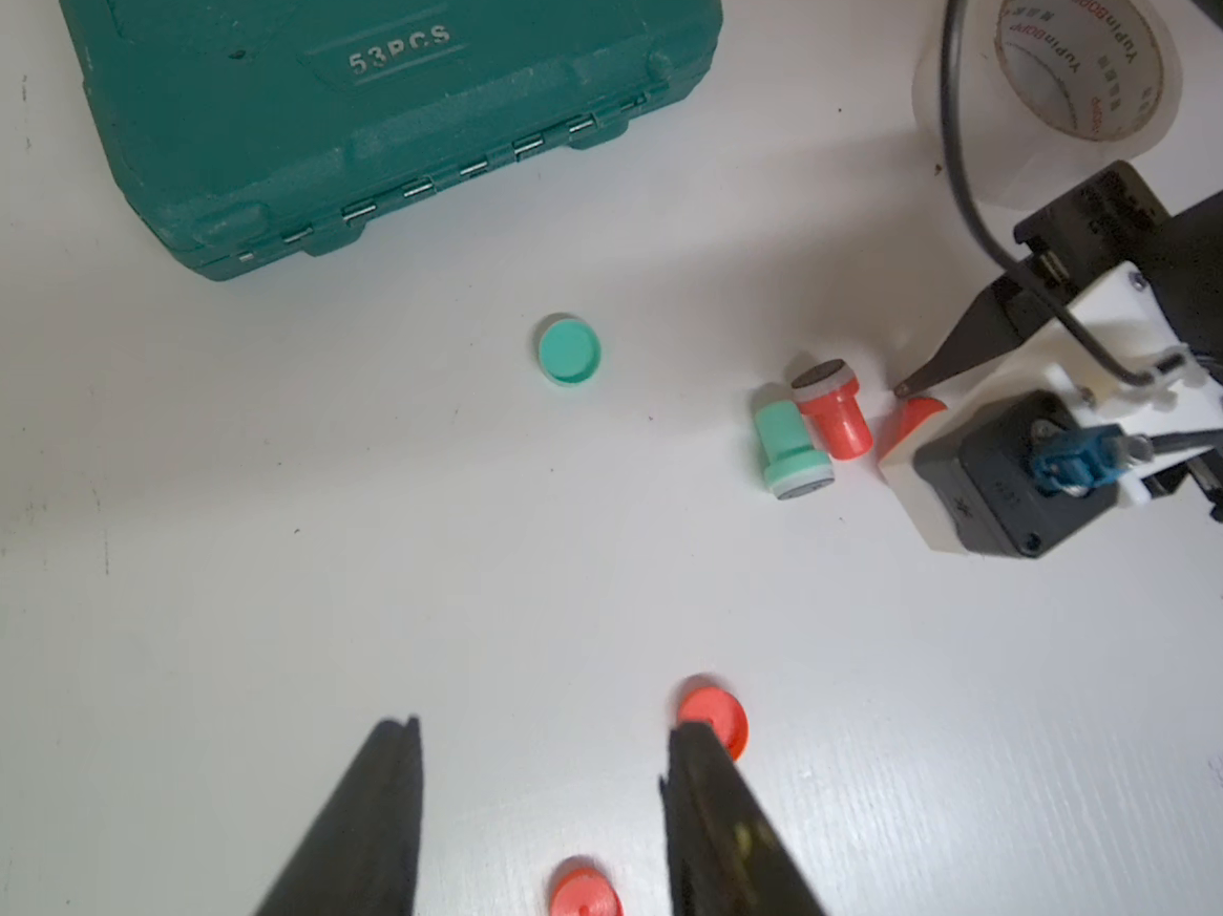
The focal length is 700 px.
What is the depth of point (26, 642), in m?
0.26
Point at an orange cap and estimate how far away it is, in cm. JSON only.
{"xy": [586, 915], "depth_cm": 25.2}
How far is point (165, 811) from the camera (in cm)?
24.8
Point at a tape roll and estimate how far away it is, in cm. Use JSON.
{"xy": [1069, 58], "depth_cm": 34.5}
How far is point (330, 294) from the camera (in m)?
0.30
